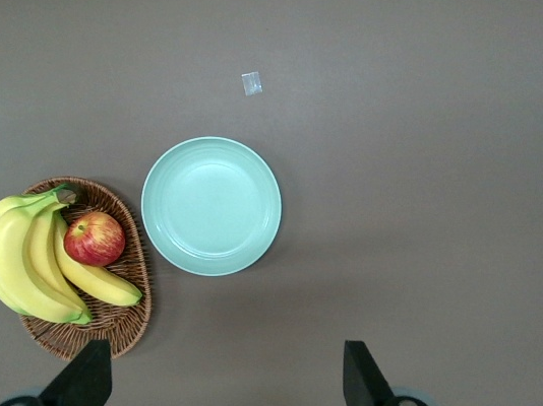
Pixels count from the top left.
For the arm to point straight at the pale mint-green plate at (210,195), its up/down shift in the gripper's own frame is 1.3 inches up.
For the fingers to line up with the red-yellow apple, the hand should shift 7.8 inches left.
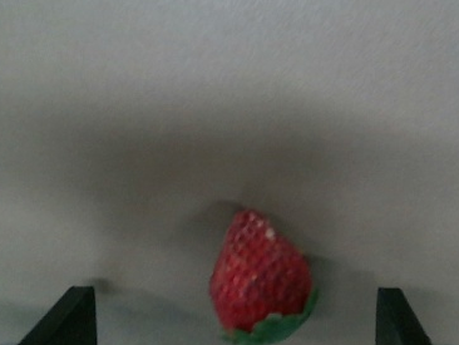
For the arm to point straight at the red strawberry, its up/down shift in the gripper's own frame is 0.7 inches up.
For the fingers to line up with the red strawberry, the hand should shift 0.3 inches right.
